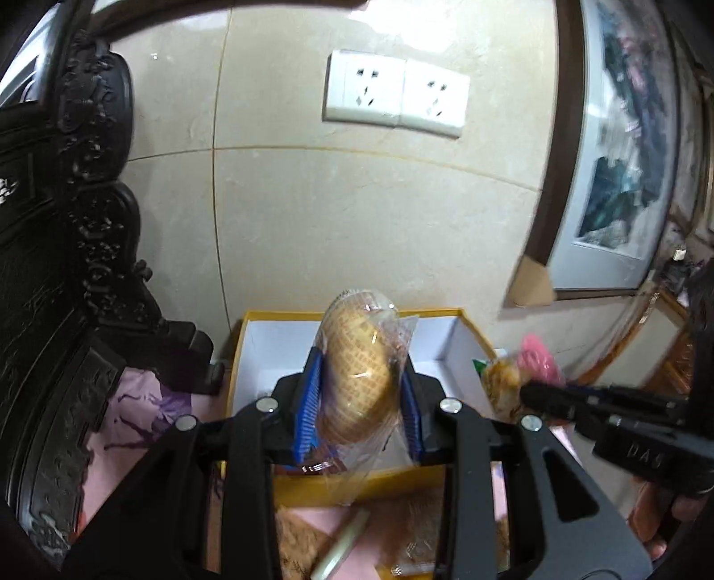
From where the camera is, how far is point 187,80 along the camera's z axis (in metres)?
0.21

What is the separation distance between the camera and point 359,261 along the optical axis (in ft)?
1.22

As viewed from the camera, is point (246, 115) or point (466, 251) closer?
point (246, 115)

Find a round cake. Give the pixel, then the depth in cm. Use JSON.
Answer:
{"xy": [357, 379], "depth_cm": 10.8}

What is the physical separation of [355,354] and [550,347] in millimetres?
720

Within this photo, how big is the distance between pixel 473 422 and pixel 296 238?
309 millimetres

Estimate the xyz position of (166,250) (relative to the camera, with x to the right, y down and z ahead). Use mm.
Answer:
(-262, -46, 311)

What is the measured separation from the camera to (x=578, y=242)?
1.237 feet

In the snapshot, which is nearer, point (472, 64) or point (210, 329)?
point (472, 64)

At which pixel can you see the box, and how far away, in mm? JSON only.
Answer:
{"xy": [469, 321], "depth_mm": 379}

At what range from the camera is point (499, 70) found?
0.25m

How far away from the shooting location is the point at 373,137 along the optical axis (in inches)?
11.37

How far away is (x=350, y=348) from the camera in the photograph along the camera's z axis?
117mm

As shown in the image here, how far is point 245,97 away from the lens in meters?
0.24

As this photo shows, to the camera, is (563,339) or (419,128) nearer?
(419,128)

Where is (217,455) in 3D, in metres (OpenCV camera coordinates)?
(-0.041, 0.051, 0.063)

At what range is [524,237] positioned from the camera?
0.39 metres

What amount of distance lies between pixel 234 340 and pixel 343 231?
24.6 centimetres

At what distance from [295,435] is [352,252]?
0.31 meters
